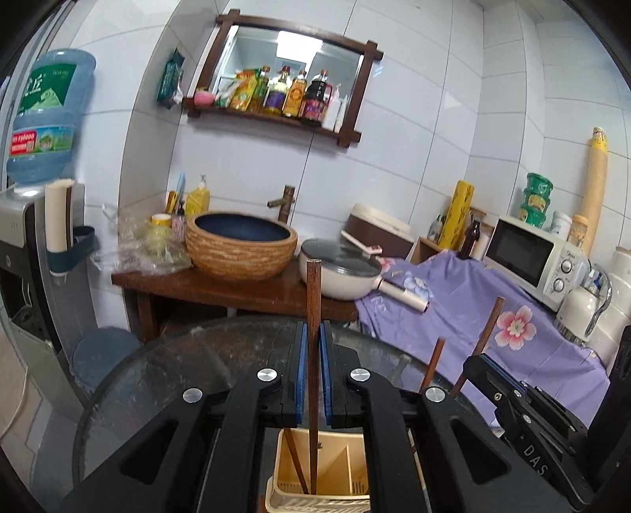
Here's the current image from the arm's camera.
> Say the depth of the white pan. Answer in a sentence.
The white pan has a depth from the camera of 71.0 centimeters.
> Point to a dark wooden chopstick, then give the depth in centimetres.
column 314, row 300, 11.9 centimeters
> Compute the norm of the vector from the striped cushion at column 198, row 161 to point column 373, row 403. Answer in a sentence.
I can't find the striped cushion in this picture.
